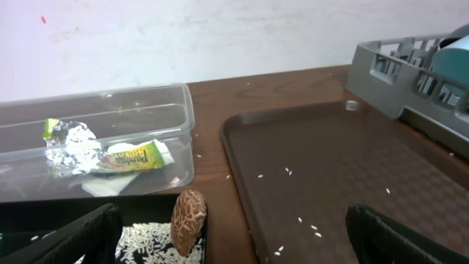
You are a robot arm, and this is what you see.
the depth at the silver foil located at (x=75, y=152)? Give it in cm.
Around 24.1cm.
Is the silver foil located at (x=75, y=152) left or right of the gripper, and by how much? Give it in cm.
Left by 16.3cm.
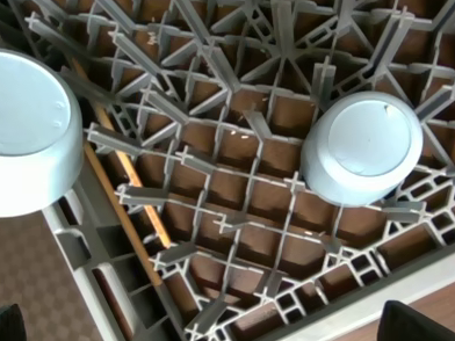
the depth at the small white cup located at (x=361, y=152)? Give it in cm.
Around 21.1cm.
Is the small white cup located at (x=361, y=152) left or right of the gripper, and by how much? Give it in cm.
Right by 8.8cm.
